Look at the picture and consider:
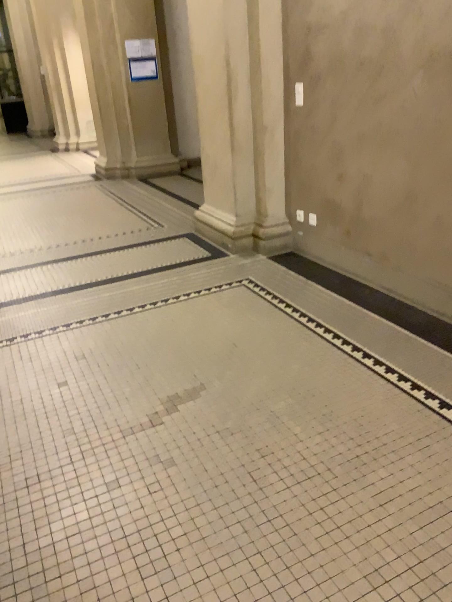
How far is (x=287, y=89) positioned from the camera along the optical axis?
11.8 ft

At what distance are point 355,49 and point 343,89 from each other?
9.5 inches

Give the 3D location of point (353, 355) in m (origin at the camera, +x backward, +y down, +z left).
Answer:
(-2.54, 0.31, -0.65)

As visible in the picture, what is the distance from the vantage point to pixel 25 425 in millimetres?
2172

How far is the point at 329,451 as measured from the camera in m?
1.92

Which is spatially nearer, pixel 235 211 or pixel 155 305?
pixel 155 305

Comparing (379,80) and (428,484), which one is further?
(379,80)

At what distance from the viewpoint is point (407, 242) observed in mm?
2945

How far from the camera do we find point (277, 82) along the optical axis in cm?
363

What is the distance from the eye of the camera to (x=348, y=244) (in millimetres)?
3441

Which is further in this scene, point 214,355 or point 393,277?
point 393,277

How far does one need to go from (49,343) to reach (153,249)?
160 cm

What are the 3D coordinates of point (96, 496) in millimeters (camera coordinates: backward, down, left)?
(-1779, 715, 455)

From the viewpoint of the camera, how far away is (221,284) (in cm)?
350

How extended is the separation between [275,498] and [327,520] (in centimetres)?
19

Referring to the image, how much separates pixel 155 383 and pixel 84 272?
177cm

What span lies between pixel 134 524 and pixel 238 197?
9.26 ft

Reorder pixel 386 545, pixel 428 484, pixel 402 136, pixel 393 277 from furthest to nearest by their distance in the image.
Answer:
1. pixel 393 277
2. pixel 402 136
3. pixel 428 484
4. pixel 386 545

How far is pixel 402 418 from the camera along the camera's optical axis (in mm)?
2061

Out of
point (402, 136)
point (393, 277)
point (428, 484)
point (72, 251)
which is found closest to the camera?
point (428, 484)

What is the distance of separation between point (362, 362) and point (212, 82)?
2651mm

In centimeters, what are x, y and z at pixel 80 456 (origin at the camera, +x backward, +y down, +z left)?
(-197, 64, 57)

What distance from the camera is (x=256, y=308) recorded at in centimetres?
312
